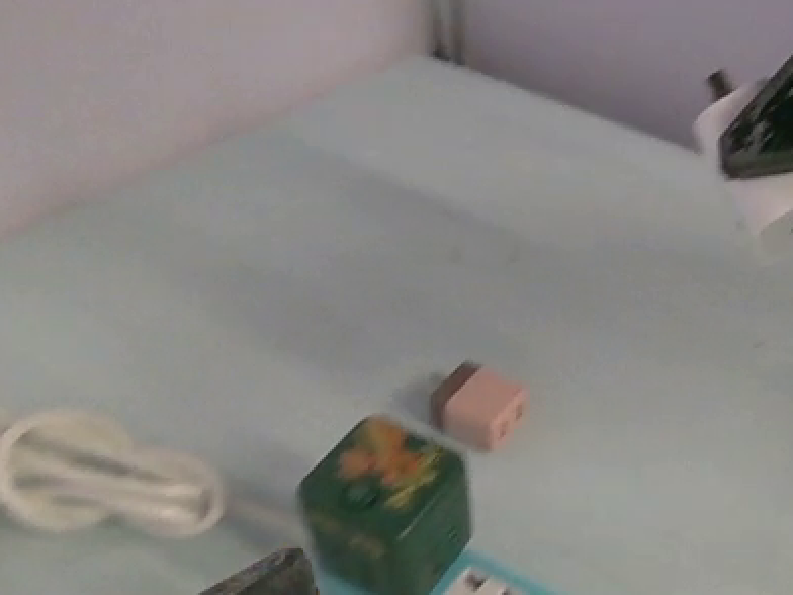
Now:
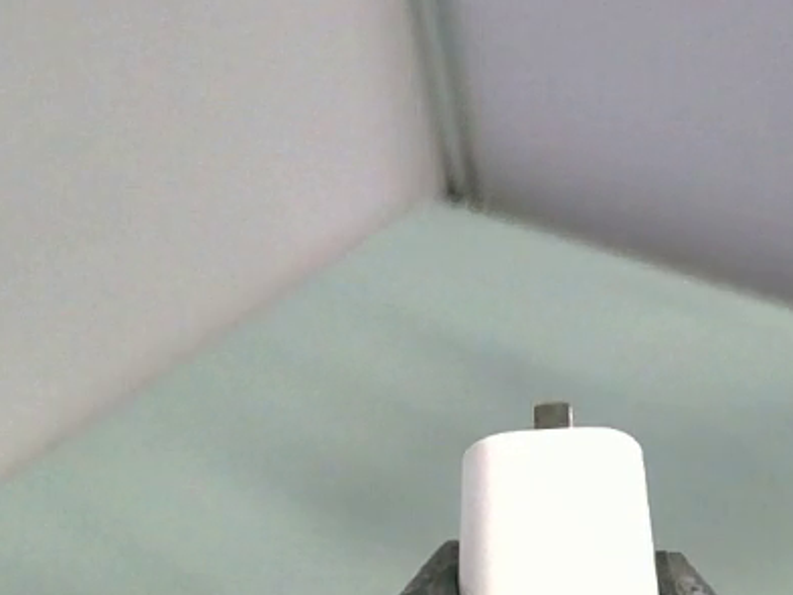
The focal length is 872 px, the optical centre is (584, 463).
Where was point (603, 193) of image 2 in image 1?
[585, 61]
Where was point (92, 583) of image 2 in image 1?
[85, 335]
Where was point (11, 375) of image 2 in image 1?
[2, 139]
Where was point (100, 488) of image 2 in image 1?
[89, 259]
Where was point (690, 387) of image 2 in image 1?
[663, 226]
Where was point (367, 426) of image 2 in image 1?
[356, 230]
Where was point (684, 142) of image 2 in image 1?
[669, 12]
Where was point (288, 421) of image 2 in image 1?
[278, 221]
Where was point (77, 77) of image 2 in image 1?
out of view
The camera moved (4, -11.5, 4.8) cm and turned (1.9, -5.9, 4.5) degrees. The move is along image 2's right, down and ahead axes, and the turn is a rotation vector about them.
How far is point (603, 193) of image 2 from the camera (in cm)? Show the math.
Same point in image 1: (585, 61)
Lens distortion: small
Without the rotation = (585, 61) rotated by (-1.9, 5.9, -4.5) degrees = (644, 92)
Parallax in y = 92 - 193 = -101 px
Pixels from centre = 92 - 463 = -371 px
Depth = (focal length × move down - pixels from centre × move ahead) / parallax = (872 × (-11.5) - (-371) × 4.8) / (-101) = (-10028 - (-1780.8)) / (-101) = -8247.2 / (-101) = 81.7 cm
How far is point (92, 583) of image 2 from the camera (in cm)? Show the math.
Same point in image 1: (85, 335)
Lens distortion: small
Without the rotation = (85, 335) rotated by (-1.9, 5.9, -4.5) degrees = (193, 404)
Parallax in y = 404 - 583 = -179 px
Pixels from centre = 404 - 463 = -59 px
Depth = (focal length × move down - pixels from centre × move ahead) / parallax = (872 × (-11.5) - (-59) × 4.8) / (-179) = (-10028 - (-283.2)) / (-179) = -9744.8 / (-179) = 54.4 cm
